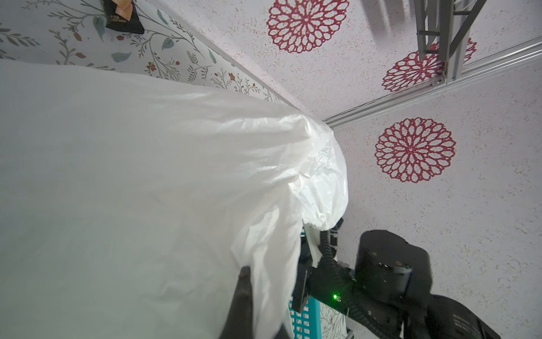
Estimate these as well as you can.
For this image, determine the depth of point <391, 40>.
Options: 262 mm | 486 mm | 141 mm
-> 486 mm
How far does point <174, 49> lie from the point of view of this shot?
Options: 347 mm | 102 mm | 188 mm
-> 347 mm
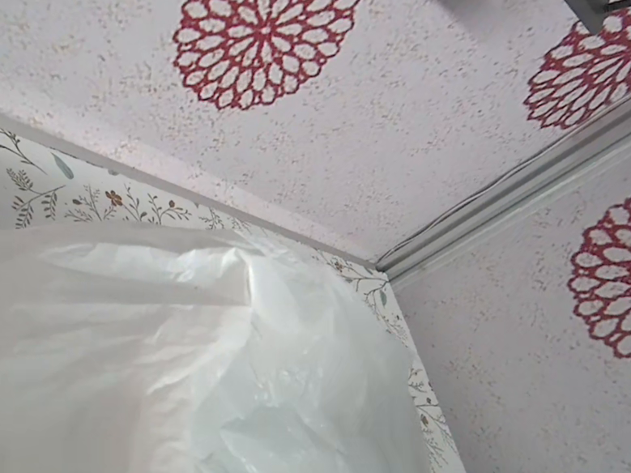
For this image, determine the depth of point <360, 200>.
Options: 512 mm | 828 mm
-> 828 mm
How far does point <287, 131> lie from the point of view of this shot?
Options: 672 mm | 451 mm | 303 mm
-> 672 mm
